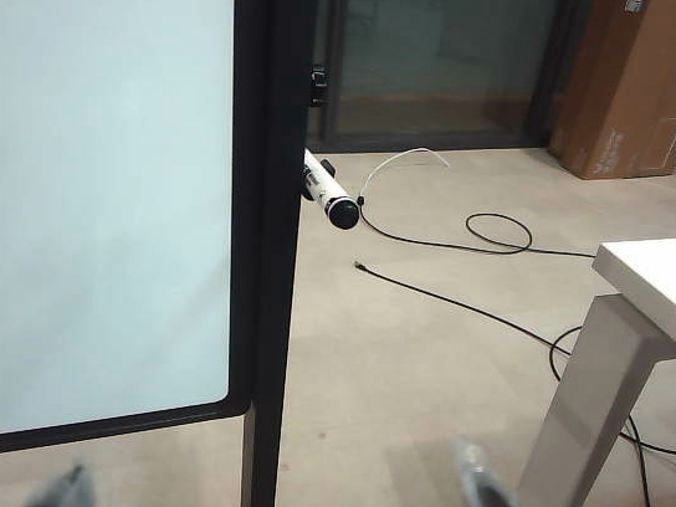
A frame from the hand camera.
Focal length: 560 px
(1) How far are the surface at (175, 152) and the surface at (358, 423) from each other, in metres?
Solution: 1.04 metres.
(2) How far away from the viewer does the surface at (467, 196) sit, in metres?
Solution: 2.32 metres.
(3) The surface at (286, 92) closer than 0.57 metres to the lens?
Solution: Yes.
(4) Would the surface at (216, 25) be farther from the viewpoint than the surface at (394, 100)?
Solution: No.
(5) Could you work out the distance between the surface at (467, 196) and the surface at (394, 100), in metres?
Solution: 0.58 metres.
